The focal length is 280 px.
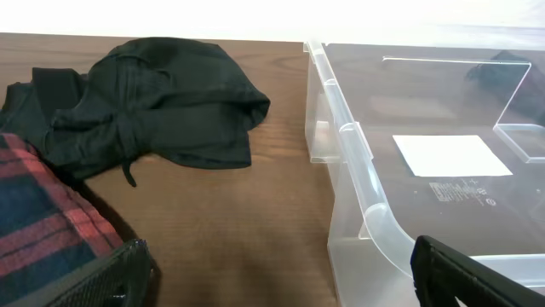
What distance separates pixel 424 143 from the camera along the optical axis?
1.147 ft

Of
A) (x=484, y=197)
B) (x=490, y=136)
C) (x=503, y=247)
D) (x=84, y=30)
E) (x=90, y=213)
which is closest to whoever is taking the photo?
(x=90, y=213)

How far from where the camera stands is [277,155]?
0.329 meters

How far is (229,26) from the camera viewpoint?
0.540 meters

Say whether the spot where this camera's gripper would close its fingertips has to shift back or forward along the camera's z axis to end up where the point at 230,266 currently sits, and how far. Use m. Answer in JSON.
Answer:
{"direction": "forward", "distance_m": 0.134}

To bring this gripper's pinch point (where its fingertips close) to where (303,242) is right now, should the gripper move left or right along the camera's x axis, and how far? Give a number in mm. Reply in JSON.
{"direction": "right", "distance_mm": 28}

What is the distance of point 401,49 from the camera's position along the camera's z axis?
0.967 ft

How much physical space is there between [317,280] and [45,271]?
0.186 metres

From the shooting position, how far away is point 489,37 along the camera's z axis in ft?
1.004

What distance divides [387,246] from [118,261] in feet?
0.348

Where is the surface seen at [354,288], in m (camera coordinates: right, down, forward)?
(0.059, 0.098, 0.201)

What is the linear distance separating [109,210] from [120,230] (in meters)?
0.028

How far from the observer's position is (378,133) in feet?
1.177

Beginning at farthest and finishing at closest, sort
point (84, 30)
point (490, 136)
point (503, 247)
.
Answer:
point (84, 30)
point (490, 136)
point (503, 247)

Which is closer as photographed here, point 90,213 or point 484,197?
point 90,213

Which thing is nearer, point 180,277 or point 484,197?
point 180,277

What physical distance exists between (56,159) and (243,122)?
7.65 inches

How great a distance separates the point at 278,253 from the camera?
9.48 inches

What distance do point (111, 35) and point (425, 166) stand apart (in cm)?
59.1

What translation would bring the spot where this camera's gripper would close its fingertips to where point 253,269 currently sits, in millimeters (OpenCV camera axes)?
(-16, 62, 133)

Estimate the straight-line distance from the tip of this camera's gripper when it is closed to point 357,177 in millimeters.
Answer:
76

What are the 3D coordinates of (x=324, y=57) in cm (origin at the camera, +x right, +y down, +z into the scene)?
(4.7, -9.0, 25.8)

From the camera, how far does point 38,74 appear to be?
1.066 feet

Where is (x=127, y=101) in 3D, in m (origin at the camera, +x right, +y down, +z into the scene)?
(-0.164, -0.059, 0.306)

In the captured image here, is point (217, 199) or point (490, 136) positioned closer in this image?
point (217, 199)

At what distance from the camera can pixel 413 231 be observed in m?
0.258

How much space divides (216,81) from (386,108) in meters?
0.218
